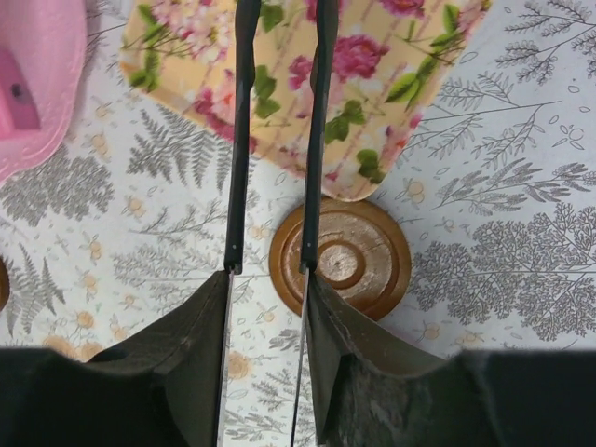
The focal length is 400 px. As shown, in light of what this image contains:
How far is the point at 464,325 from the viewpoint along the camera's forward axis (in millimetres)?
327

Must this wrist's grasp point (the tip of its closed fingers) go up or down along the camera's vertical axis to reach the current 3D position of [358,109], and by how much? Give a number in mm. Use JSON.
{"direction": "up", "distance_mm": 100}

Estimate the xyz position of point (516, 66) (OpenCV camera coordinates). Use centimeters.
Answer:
(14.2, -10.2, 27.2)

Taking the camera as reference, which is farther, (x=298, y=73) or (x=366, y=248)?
(x=366, y=248)

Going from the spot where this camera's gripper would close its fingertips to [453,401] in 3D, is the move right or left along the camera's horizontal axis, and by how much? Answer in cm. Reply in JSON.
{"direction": "right", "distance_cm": 2.6}

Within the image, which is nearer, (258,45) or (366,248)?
(258,45)

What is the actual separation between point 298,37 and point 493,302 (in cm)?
24.4

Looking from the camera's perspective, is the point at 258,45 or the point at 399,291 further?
the point at 399,291

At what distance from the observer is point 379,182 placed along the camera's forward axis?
0.286m

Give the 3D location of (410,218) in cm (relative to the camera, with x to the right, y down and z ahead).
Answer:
(8.3, -0.4, 30.9)

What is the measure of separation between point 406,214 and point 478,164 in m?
0.060

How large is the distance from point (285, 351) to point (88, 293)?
0.195 m

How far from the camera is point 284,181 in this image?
1.029 ft

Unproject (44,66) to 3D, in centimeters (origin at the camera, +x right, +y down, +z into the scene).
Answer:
(-20.4, -12.6, 30.9)

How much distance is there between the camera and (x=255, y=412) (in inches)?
14.95

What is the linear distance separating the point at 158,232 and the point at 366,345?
0.294m

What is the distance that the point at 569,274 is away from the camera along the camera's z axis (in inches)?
12.02

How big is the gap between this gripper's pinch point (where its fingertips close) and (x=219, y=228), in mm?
192

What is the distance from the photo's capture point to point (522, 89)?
276 mm

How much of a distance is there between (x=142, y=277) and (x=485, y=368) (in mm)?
359

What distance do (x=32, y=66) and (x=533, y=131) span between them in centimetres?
37.9

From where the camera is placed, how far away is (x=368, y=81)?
0.926ft

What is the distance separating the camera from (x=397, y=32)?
10.68 inches

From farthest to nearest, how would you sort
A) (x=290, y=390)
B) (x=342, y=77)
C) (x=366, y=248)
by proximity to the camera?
(x=290, y=390) > (x=366, y=248) > (x=342, y=77)

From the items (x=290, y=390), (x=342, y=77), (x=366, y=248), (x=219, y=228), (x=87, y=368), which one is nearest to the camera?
(x=87, y=368)

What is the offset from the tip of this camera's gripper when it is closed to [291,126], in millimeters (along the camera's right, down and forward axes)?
(6, -92, 149)

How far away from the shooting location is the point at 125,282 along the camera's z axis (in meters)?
0.359
